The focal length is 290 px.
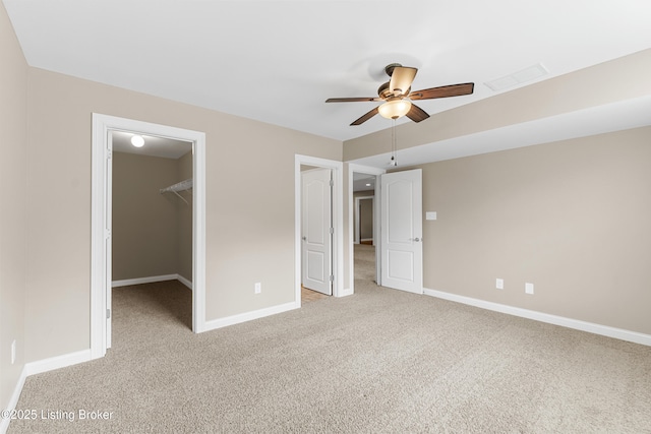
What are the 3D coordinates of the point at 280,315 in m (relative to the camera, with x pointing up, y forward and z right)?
(-1.25, 3.73, -0.57)

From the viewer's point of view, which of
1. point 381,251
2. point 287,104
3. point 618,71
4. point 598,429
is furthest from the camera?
point 381,251

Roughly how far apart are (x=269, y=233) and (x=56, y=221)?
2.01 metres

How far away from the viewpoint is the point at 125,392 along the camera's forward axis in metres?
2.08

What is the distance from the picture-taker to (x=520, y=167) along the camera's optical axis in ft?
12.2

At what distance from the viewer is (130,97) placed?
9.11ft

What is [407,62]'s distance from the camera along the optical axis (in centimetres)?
228

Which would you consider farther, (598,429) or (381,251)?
(381,251)

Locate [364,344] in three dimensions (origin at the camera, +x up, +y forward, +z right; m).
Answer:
(-1.25, 2.89, 0.38)

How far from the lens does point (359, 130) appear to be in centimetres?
402

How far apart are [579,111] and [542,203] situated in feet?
4.72

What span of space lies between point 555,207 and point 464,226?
1.10 m

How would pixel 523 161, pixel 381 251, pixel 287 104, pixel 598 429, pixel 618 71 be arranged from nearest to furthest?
pixel 598 429 < pixel 618 71 < pixel 287 104 < pixel 523 161 < pixel 381 251

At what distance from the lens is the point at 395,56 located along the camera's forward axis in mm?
2195

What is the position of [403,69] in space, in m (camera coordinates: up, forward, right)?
(1.02, 2.04, 0.54)

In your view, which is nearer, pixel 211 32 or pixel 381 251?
pixel 211 32

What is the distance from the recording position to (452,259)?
4434 millimetres

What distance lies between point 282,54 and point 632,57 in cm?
258

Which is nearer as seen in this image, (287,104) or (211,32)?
(211,32)

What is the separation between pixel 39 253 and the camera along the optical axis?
7.70 ft

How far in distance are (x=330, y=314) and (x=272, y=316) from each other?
28.8 inches

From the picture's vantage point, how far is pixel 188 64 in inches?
92.2

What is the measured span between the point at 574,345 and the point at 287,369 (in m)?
2.78
